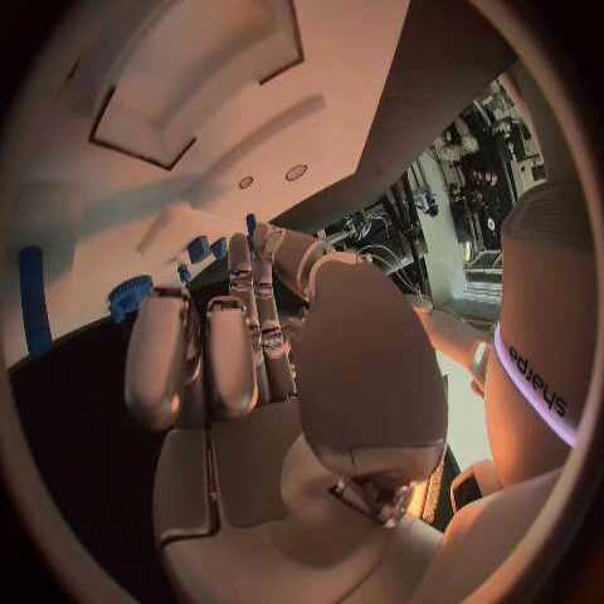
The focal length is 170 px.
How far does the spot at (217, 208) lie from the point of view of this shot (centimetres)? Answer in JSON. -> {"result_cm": 13.0}
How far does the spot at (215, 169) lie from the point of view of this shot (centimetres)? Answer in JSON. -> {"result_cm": 9.1}
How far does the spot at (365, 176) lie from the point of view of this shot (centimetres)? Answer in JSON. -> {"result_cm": 25.8}
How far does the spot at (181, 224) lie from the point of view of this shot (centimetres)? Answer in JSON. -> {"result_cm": 12.1}
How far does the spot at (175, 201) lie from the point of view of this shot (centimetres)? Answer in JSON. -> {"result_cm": 9.4}
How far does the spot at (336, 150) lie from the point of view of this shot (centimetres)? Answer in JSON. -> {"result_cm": 13.9}
